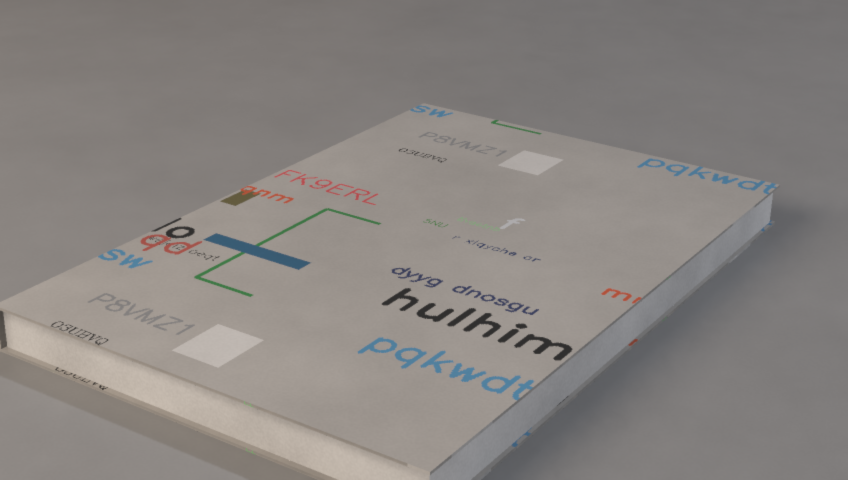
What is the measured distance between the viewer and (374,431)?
38.1 centimetres

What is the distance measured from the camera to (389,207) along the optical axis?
0.519 m

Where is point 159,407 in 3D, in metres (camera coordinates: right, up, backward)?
(-0.077, -0.048, -0.419)

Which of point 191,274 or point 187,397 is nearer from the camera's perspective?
point 187,397

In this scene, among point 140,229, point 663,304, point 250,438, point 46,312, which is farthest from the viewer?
point 140,229

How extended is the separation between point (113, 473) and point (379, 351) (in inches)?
3.26

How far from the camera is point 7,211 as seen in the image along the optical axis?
55.2 cm

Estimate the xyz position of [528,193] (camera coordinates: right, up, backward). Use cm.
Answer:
(3.8, 1.7, -53.3)

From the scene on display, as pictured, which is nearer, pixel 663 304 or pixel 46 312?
pixel 46 312

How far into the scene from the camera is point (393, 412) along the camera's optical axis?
39.0cm

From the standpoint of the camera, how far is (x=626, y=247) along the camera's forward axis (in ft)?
1.608

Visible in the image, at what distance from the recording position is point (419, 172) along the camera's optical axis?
21.68 inches

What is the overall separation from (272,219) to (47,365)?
0.333ft

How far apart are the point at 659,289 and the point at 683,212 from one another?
5.7 centimetres

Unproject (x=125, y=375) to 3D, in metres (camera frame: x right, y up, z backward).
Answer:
(-0.087, -0.040, -0.423)

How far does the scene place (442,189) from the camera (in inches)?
21.08

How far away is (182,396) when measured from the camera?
412 millimetres

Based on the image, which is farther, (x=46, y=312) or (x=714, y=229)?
(x=714, y=229)

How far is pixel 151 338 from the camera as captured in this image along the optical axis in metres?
0.427

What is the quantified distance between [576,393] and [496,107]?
26.3cm

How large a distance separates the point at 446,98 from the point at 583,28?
145 mm

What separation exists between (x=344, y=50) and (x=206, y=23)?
91 millimetres

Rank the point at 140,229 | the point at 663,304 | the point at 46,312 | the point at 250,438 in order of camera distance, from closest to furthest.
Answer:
the point at 250,438, the point at 46,312, the point at 663,304, the point at 140,229
